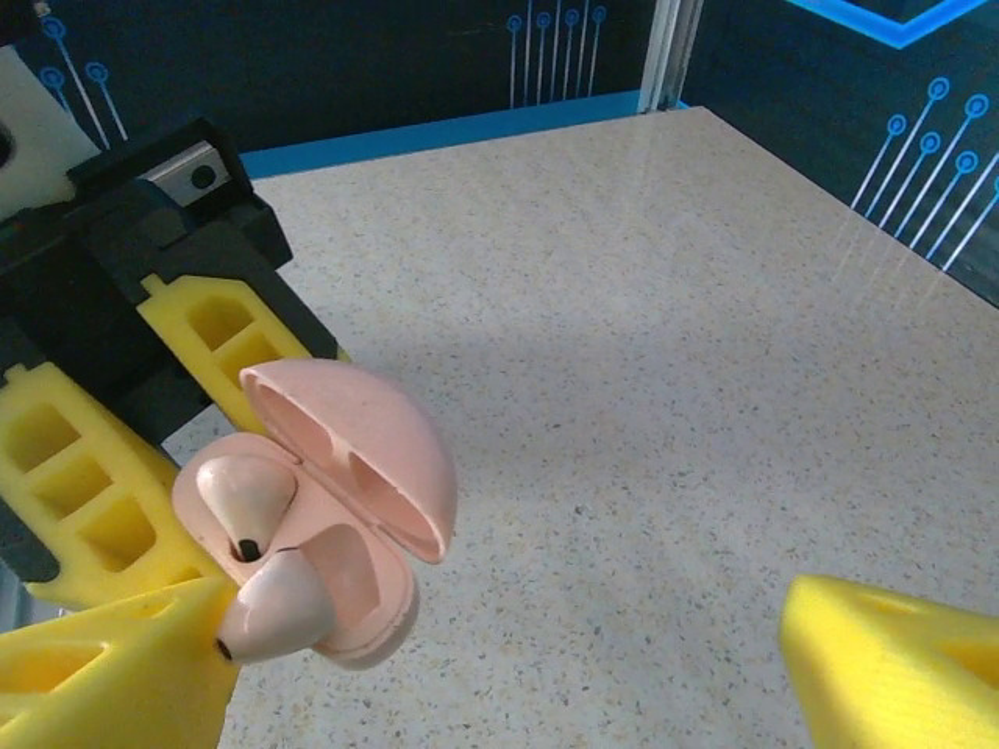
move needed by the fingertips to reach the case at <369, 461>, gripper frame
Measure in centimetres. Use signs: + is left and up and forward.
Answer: +2.1, +2.1, +0.9
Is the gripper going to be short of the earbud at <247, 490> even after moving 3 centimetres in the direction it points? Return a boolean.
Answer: false
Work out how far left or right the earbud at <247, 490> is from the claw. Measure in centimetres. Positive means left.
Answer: +4.3
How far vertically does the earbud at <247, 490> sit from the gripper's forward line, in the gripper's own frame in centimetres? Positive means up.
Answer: +1.2
